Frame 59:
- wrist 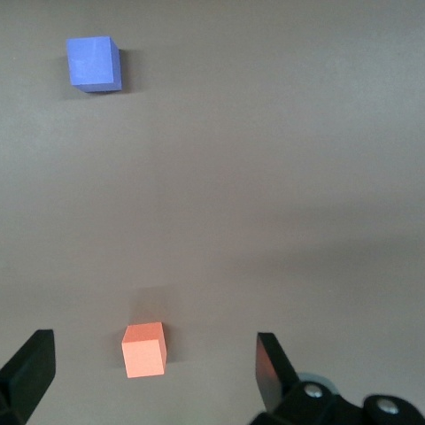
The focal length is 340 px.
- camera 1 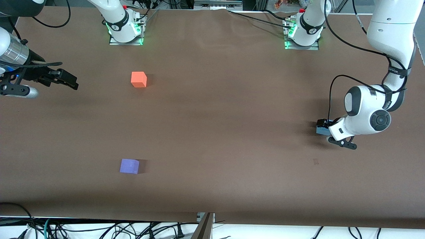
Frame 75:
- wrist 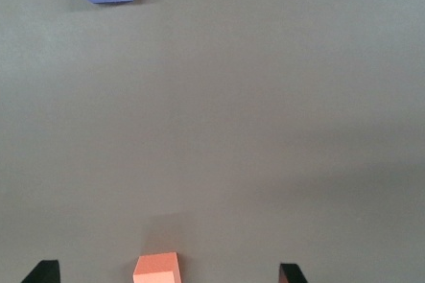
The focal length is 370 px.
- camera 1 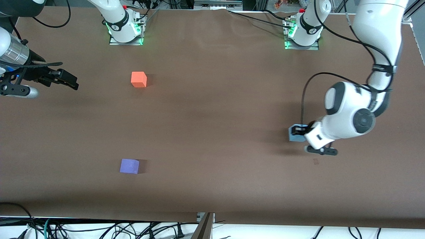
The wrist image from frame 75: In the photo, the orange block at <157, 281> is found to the left of the gripper.
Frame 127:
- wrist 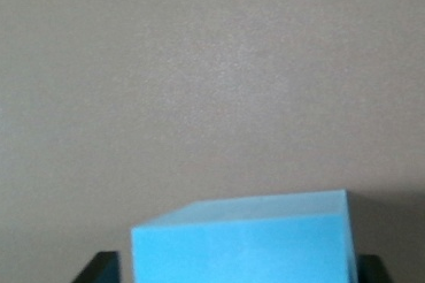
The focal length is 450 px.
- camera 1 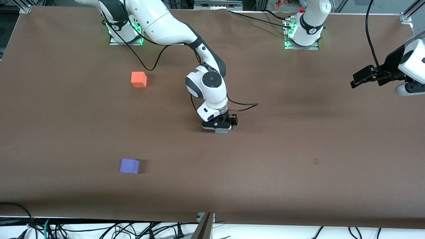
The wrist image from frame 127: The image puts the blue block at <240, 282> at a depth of 4.7 inches.
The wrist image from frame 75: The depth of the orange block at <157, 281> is 21.4 inches.
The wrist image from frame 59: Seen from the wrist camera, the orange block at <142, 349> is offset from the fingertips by 1.8 inches to the left.
